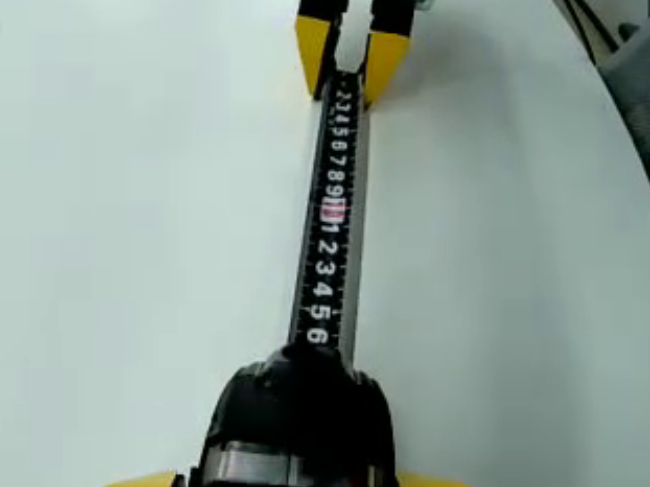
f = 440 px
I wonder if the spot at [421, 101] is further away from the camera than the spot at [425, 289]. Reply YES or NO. YES.
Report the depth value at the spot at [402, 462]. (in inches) 6.1 inches.
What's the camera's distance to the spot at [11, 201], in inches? 8.5 inches.
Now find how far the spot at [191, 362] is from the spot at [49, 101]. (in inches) 8.9 inches.
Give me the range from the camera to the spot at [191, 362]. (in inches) 6.8 inches.
